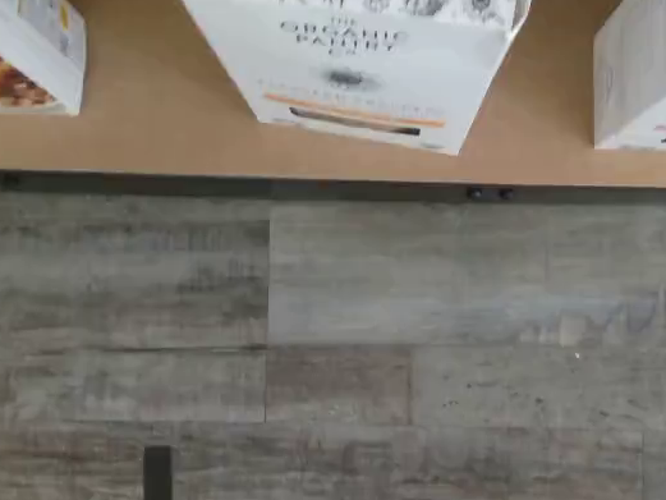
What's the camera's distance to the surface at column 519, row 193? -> 51.1 centimeters.
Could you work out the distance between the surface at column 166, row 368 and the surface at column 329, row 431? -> 11.7 centimeters.
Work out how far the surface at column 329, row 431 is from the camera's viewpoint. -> 50.7 centimeters.
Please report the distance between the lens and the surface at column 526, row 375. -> 50.2 centimeters.
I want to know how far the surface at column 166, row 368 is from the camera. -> 51.9 centimeters.
